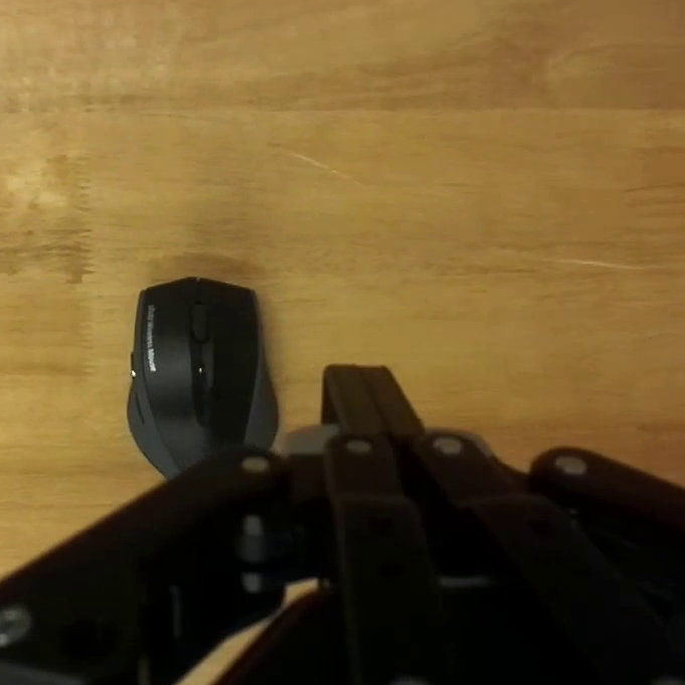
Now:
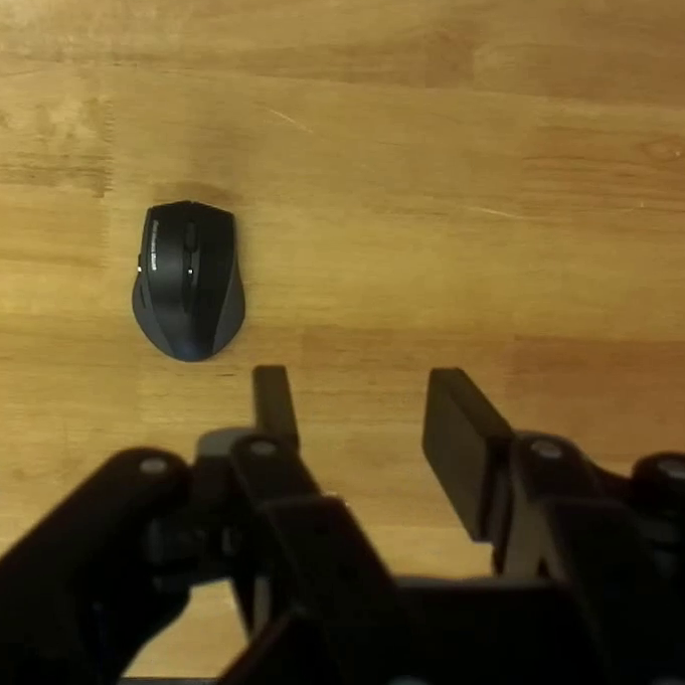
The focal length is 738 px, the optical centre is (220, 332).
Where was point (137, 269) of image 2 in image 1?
[131, 372]
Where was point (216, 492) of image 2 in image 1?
on the gripper
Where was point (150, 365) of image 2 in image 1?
hidden
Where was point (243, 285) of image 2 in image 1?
[274, 383]
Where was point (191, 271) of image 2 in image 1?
[202, 369]
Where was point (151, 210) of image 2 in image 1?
[145, 294]
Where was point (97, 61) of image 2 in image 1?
[62, 108]
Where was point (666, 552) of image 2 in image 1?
on the gripper
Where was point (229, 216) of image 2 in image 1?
[249, 294]
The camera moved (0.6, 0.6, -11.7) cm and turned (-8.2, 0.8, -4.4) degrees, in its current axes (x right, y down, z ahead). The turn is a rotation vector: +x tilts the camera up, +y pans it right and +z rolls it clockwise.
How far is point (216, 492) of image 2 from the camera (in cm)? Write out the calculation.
Match in image 1: it moves with the camera, so can't triangulate
Depth ≈ 12.3 cm
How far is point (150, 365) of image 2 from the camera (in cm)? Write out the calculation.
Match in image 1: hidden, so can't triangulate
Depth ≈ 49.4 cm
